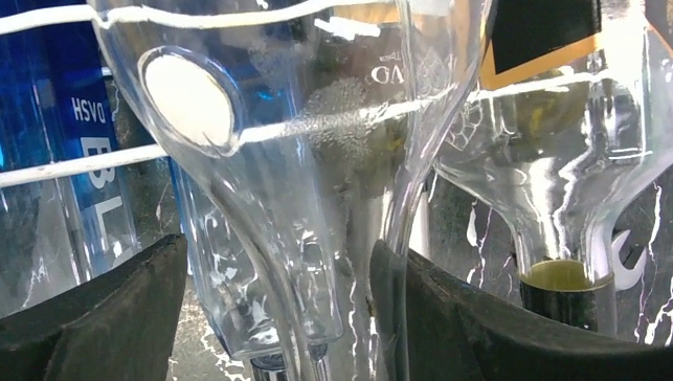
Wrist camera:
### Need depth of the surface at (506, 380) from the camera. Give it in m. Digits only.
0.070

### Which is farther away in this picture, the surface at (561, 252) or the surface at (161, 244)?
surface at (561, 252)

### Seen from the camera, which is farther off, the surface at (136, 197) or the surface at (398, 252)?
surface at (136, 197)

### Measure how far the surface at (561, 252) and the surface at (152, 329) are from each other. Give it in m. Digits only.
0.126

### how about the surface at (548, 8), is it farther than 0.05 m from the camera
yep

